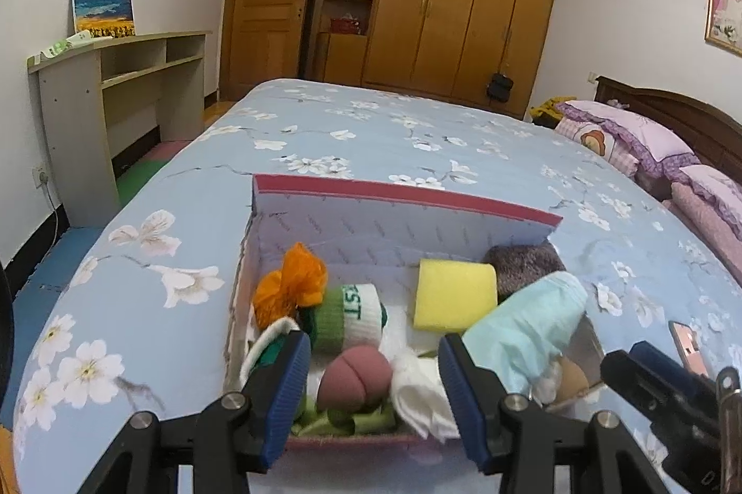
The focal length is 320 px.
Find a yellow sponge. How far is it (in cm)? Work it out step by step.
Pixel: (456, 294)
Edges: (416, 293), (496, 301)
Span in pixels = √((496 − 416)² + (301 − 293)²) = 80 px
Real span ≈ 6.4 cm
Distance from the camera = focal length × real span ÷ span in pixels = 320 × 6.4 ÷ 80 = 25.6 cm
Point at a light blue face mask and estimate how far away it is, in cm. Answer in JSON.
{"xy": [515, 342], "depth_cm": 18.6}
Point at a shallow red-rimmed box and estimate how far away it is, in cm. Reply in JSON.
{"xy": [372, 232], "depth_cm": 27.2}
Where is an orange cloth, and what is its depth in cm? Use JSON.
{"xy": [293, 287], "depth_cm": 20.4}
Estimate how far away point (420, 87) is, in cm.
252.5
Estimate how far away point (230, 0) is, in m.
2.17
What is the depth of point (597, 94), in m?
1.69
